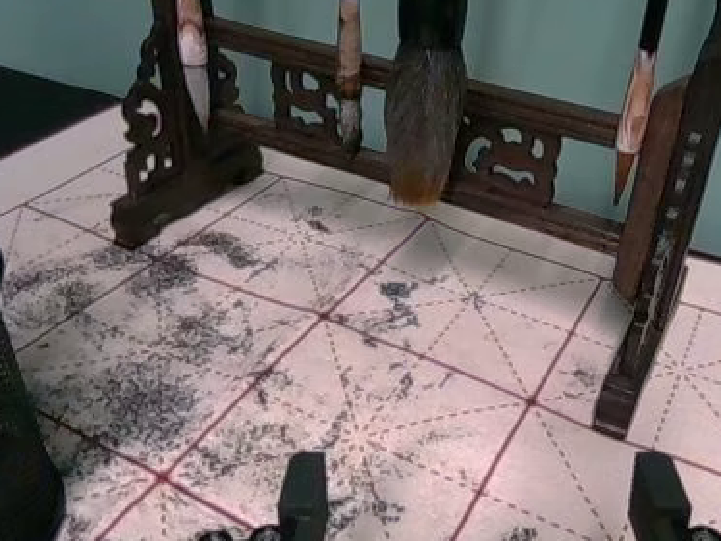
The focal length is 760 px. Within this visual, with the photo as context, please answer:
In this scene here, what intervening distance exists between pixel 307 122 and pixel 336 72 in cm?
4.5

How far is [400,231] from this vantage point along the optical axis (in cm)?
40.2

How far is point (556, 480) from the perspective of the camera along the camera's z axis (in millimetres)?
268

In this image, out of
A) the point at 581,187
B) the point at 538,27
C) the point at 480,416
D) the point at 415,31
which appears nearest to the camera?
the point at 415,31

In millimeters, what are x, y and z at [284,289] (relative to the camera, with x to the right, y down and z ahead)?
(-35, 9, 362)

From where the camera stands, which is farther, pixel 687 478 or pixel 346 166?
pixel 346 166

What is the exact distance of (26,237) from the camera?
0.401 metres

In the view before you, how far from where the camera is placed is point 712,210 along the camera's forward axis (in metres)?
0.377

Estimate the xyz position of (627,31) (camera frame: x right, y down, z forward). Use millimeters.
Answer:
(132, -119, 359)

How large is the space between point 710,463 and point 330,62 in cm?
22.2

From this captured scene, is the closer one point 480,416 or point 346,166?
point 480,416

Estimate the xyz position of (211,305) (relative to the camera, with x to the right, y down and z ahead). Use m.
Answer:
(-0.066, 0.015, 0.354)

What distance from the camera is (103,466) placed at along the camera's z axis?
0.280 meters

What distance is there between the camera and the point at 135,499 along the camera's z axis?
0.880 ft

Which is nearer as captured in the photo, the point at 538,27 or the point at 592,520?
the point at 592,520

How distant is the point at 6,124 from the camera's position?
510mm

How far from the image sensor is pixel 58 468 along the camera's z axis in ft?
0.920

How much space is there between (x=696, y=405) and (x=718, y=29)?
0.148 meters

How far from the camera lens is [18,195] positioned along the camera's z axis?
0.435 meters

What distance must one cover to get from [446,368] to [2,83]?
421 mm

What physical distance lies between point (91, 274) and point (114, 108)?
190mm

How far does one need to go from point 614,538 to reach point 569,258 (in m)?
0.165

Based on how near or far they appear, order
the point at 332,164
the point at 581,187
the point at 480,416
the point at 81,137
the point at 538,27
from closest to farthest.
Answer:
the point at 480,416 → the point at 332,164 → the point at 538,27 → the point at 581,187 → the point at 81,137
